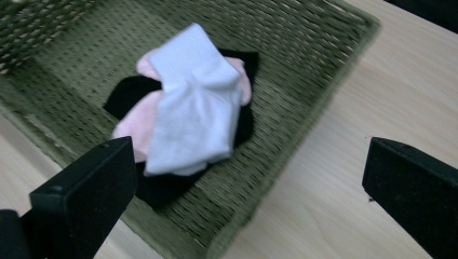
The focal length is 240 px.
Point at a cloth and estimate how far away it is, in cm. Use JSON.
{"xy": [199, 104], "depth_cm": 25.2}
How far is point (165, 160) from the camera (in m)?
0.242
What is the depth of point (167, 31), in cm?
35.5
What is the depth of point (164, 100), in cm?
24.7
